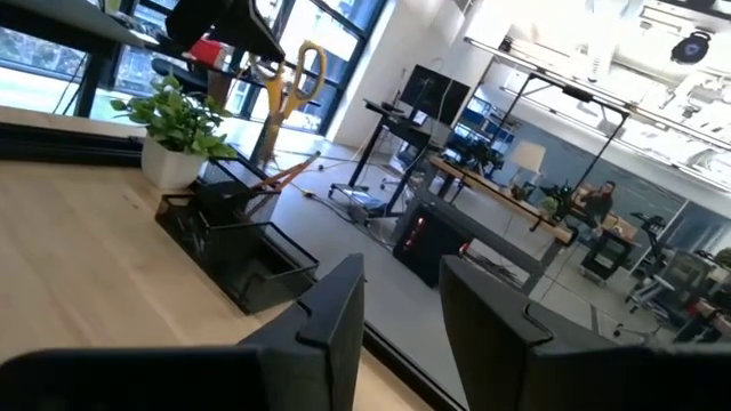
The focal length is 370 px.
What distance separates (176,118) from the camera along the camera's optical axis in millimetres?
525

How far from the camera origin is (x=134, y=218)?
1.568ft

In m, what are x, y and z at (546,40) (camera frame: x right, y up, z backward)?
(2.275, 2.180, -4.854)

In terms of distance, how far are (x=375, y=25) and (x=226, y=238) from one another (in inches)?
194.83

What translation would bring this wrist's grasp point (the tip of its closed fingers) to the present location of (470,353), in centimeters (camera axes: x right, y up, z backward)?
(1.1, -1.4, 2.7)

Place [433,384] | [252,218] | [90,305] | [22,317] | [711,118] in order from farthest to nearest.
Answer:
[711,118] → [252,218] → [433,384] → [90,305] → [22,317]

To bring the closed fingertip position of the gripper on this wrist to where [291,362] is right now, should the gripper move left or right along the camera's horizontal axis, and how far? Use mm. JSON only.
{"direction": "left", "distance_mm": 19}

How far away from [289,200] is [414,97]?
4.661 ft

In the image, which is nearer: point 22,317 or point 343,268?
point 343,268

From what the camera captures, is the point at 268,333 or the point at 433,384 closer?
the point at 268,333

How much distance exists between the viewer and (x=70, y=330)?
0.305 metres

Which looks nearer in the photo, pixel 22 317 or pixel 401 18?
pixel 22 317

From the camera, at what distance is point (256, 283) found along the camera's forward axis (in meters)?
0.414

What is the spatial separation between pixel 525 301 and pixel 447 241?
2.930 m

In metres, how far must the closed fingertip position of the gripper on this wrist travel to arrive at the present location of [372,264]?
2.773

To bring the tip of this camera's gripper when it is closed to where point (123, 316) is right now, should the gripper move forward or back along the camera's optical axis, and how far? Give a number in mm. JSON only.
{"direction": "forward", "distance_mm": 232}

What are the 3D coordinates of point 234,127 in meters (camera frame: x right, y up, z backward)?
(-1.429, 0.811, -3.812)

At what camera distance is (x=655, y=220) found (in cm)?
419.1

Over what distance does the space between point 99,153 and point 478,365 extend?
2.126ft

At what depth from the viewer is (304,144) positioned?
15.349 feet

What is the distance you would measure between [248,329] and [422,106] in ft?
10.176

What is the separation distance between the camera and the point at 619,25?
3.660 m

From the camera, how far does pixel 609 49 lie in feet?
13.487

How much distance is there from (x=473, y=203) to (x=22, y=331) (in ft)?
10.639

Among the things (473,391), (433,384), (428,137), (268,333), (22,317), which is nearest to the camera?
(268,333)

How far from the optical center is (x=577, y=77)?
15.464 feet

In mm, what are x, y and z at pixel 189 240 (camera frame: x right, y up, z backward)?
(-234, -44, -470)
